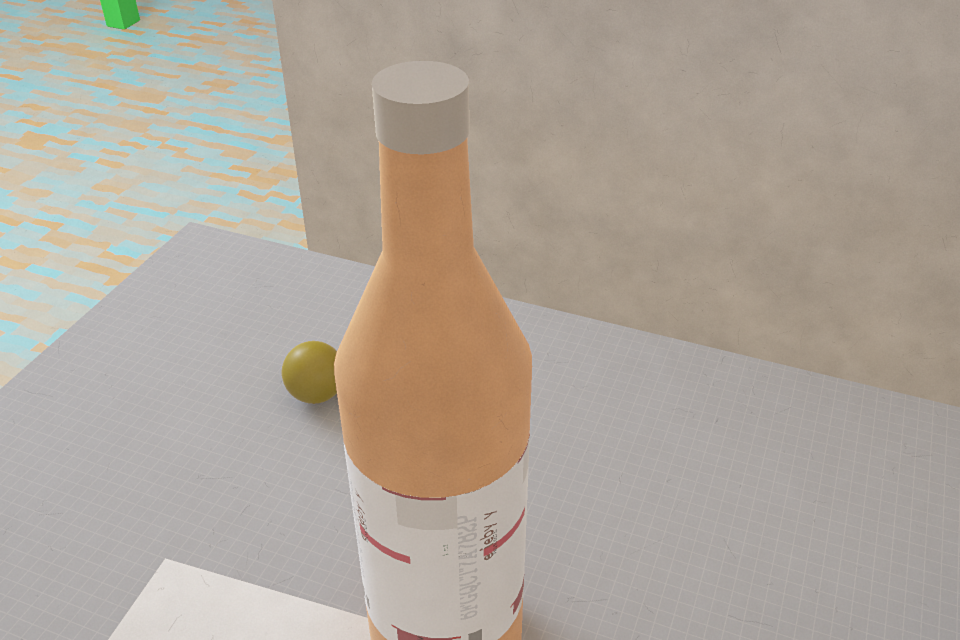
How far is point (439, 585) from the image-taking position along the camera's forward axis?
0.400 meters

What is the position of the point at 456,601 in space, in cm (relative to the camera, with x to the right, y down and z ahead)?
(-1.0, 11.9, 40.9)

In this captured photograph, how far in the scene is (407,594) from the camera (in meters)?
0.408

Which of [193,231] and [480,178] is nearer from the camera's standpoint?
[193,231]

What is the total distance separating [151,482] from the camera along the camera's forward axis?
1.868 ft

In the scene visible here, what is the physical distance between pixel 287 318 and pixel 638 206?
32.0 centimetres

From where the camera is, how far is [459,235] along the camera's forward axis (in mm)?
323

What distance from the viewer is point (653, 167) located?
0.797 metres

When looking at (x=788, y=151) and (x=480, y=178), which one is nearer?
(x=788, y=151)

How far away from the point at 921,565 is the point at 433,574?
28.7cm

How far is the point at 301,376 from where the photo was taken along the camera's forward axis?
594mm

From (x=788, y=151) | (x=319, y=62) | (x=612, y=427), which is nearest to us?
(x=612, y=427)

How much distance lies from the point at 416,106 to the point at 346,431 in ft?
0.457

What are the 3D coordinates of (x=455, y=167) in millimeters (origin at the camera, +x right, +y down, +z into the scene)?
(-8, -48, 307)

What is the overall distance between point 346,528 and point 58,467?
0.183 metres

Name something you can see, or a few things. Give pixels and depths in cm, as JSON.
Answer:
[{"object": "ball", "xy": [310, 372], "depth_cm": 59.4}]

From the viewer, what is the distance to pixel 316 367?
1.951 ft

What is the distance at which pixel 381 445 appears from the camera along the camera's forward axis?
0.354 metres
